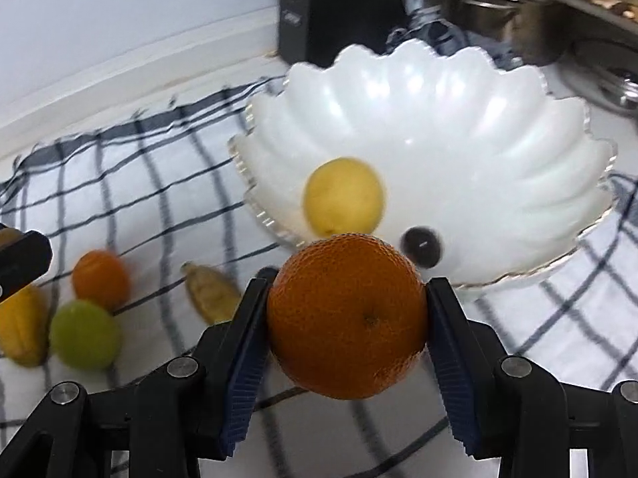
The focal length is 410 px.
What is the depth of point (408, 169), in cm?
35.5
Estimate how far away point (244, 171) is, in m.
0.27
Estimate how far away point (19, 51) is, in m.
0.38
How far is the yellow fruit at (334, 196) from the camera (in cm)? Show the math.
True span: about 5.3 cm
Edge pixels: (302, 199), (383, 193)
Span in pixels = sqrt((383 - 302)^2 + (199 - 193)^2) = 81 px
Depth = focal length * true span / span in pixels = 410 * 5.3 / 81 = 26.8 cm
